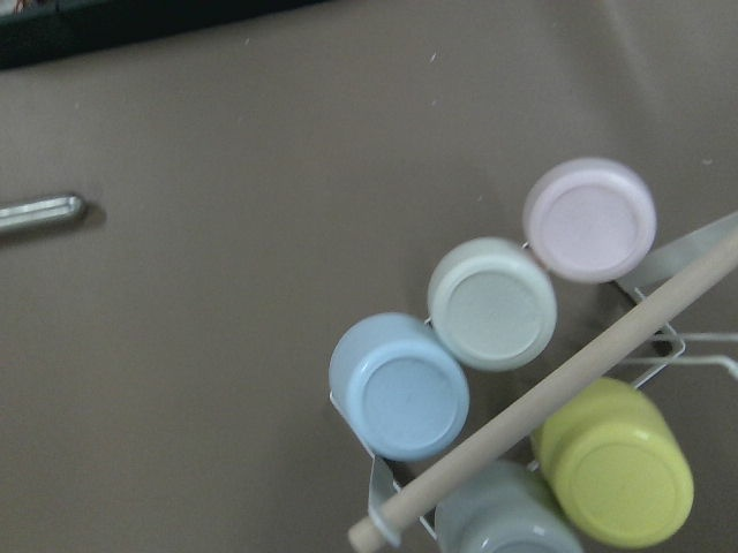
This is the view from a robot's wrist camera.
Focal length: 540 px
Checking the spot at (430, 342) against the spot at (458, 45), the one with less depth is the spot at (430, 342).
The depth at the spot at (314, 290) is 41.7 cm.
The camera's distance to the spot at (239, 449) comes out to 39.6 cm.
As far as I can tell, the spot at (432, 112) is 44.1 cm from the camera.
